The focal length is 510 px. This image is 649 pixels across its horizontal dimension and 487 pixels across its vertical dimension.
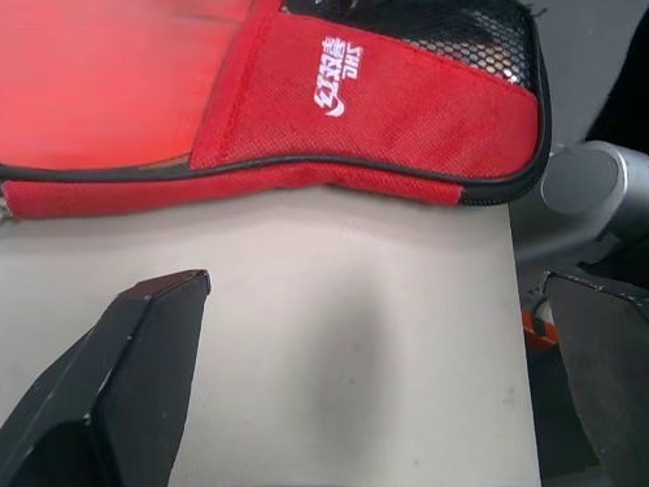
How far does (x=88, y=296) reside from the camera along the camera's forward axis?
0.503 ft

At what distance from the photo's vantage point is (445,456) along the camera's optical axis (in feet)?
0.466

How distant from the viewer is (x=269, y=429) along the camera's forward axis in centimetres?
14.0

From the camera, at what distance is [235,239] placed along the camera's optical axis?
0.170 m

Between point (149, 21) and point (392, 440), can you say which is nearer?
point (392, 440)

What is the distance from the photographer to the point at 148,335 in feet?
0.232

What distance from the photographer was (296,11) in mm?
199

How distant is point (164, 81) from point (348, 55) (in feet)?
0.217

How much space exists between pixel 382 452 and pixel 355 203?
8.4 cm

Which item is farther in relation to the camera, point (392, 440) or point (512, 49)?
point (512, 49)

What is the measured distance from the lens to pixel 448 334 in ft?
0.530

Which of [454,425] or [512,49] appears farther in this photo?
[512,49]

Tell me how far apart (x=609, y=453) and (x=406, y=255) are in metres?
0.102

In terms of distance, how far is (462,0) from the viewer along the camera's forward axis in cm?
21.6

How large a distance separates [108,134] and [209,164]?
0.036 m

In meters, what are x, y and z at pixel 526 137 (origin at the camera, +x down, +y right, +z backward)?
(-0.039, 0.073, -0.182)

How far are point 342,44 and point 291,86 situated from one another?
0.095 ft

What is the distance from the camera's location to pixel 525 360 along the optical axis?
0.530 ft

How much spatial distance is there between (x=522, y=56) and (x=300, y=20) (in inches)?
3.62

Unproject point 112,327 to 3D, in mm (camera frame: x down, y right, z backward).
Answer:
(12, -29, -70)

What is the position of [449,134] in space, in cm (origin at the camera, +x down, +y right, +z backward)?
(-3.8, 4.3, -17.6)
